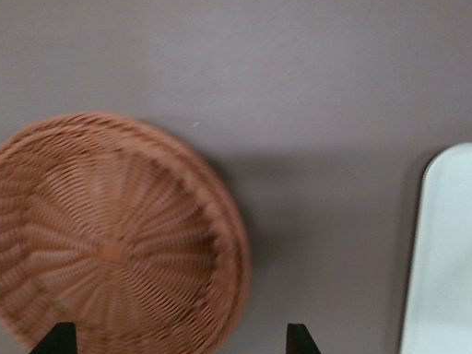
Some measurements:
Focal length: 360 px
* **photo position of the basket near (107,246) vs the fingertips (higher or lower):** higher
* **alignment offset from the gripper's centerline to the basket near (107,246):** 0.102 metres left, 0.023 metres down
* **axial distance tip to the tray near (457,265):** 0.202 metres
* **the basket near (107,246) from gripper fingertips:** 0.256 metres
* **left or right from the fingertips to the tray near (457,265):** right
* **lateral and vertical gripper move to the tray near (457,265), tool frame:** 0.271 metres right, 0.035 metres down
